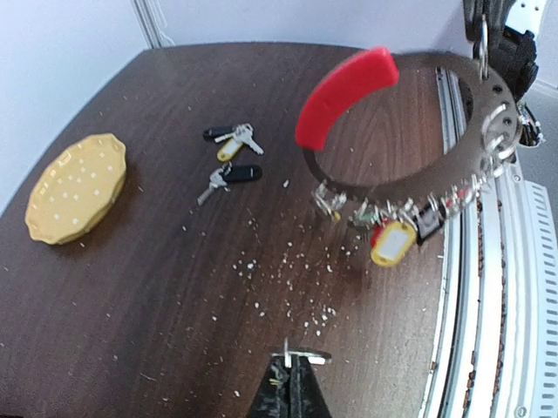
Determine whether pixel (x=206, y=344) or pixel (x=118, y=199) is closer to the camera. I'd say pixel (x=206, y=344).
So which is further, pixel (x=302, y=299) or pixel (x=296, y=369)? Farther: pixel (x=302, y=299)
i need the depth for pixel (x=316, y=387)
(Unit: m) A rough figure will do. Roughly 0.07 metres from the viewpoint.
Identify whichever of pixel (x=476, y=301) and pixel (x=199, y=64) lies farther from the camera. Probably pixel (x=199, y=64).
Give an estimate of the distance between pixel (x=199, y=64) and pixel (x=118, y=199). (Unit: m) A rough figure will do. Just about 0.34 metres.
